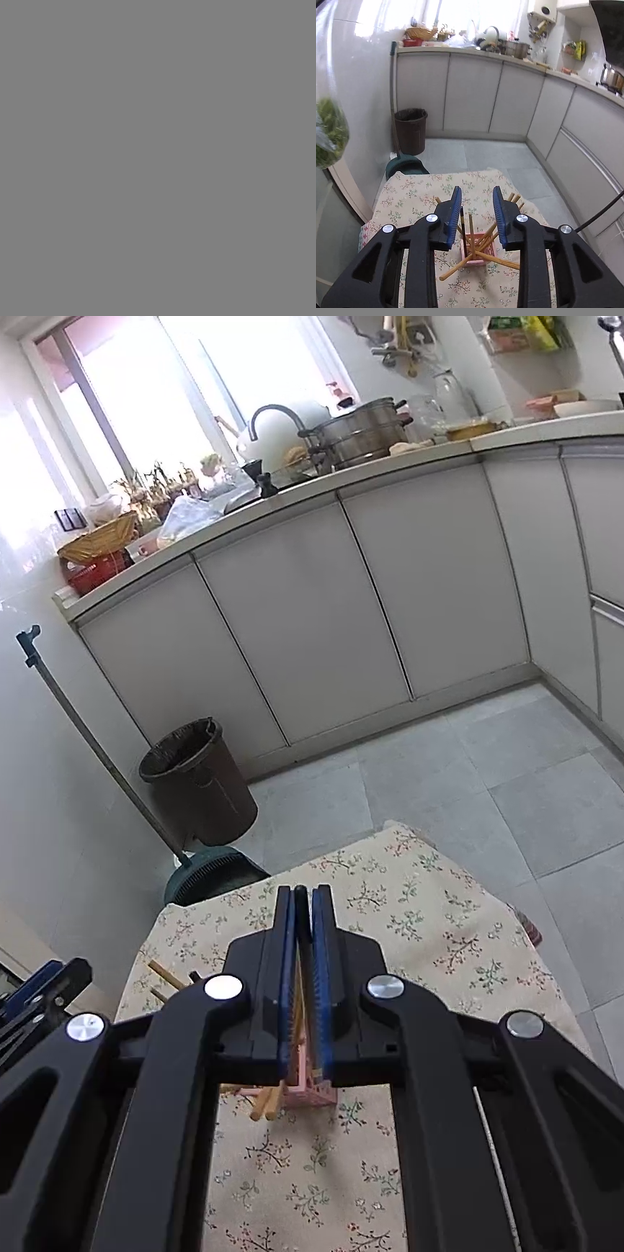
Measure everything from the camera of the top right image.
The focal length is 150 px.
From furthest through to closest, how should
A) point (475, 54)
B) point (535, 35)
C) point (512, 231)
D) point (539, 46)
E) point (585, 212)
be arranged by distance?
point (539, 46) → point (535, 35) → point (475, 54) → point (585, 212) → point (512, 231)

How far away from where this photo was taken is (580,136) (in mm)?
716

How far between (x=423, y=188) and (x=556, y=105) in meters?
1.047

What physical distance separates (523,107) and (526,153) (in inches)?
16.65

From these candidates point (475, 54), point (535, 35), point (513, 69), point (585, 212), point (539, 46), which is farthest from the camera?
point (539, 46)

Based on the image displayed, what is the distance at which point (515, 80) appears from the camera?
1037 mm

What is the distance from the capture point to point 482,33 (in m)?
0.998

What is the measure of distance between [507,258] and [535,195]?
654 mm

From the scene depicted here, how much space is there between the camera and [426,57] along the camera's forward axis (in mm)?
852

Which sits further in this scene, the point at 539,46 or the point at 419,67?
the point at 539,46

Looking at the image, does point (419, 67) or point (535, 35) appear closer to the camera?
point (419, 67)

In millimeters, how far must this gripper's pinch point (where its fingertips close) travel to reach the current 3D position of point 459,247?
323

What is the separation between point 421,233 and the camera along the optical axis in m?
0.070

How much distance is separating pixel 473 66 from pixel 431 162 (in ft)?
2.534

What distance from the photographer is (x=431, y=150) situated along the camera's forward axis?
3.749ft

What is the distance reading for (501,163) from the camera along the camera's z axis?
44.49 inches

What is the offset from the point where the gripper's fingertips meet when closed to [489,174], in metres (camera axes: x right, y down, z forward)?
(0.073, 0.050, 0.473)

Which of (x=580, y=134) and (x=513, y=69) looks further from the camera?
(x=513, y=69)

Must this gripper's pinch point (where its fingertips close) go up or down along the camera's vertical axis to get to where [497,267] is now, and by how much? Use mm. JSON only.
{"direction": "down", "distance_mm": 279}

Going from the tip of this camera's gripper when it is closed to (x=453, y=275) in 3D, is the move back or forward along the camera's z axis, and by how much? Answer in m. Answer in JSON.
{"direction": "forward", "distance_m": 0.153}

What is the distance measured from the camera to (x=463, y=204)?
0.476 meters

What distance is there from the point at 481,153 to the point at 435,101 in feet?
1.844

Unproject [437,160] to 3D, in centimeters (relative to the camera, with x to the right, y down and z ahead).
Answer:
(-24.3, 4.9, 106.1)

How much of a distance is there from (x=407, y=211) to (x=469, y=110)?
37.13 inches

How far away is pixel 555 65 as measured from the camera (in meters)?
1.171

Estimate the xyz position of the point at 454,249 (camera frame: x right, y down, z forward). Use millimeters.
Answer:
(-48, 268, 347)

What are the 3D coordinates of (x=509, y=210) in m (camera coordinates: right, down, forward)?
(0.026, 0.039, 0.091)
